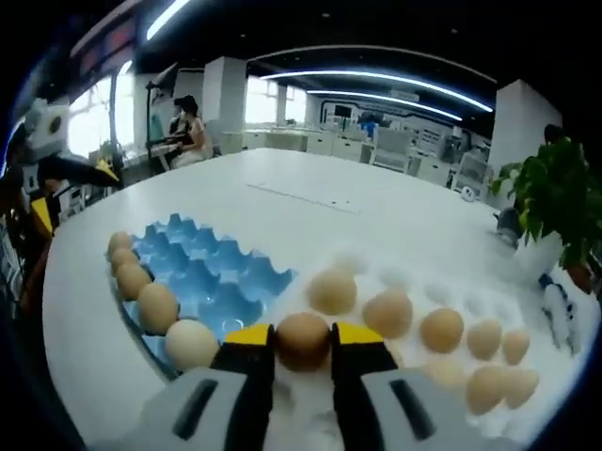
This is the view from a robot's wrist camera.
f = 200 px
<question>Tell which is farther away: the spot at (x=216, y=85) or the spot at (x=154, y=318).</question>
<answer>The spot at (x=216, y=85) is the farther one.</answer>
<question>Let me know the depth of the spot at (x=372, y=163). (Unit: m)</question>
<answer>2.24 m.</answer>
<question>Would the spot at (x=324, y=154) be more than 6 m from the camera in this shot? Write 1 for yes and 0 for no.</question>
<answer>0</answer>
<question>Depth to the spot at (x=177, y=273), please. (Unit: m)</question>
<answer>It's roughly 0.17 m from the lens.</answer>
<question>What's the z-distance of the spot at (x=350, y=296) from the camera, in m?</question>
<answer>It's 0.14 m away.</answer>
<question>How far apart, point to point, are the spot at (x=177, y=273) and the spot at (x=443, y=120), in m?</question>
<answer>It comes to 7.59 m.</answer>
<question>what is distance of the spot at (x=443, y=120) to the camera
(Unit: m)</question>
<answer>It's roughly 4.60 m from the lens.</answer>
